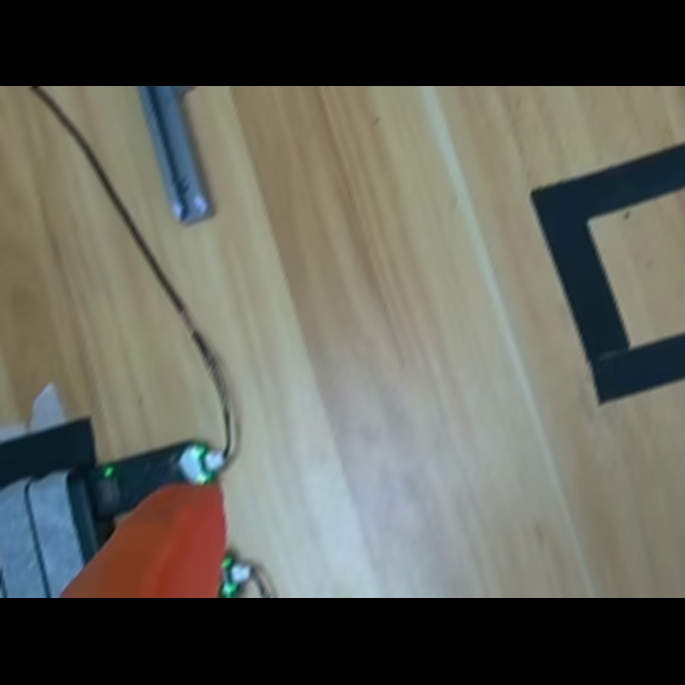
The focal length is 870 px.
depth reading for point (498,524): 38 centimeters
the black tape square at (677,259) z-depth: 38 centimeters
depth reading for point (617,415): 37 centimeters
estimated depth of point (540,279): 39 centimeters
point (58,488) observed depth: 41 centimeters
